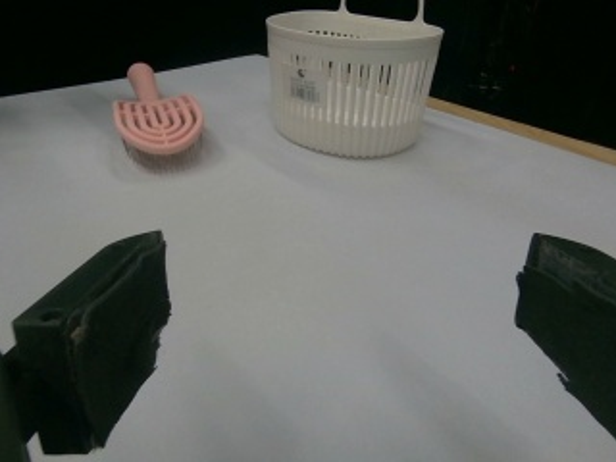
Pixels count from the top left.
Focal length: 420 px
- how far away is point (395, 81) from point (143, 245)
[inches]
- 11.7 inches
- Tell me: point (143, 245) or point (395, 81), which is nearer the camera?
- point (143, 245)
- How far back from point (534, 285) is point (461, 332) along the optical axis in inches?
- 5.1 inches
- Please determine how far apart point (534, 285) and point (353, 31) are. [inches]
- 15.5 inches
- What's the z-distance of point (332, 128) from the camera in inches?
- 14.2 inches
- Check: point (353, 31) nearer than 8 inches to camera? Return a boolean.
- false
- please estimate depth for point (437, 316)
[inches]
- 8.8 inches
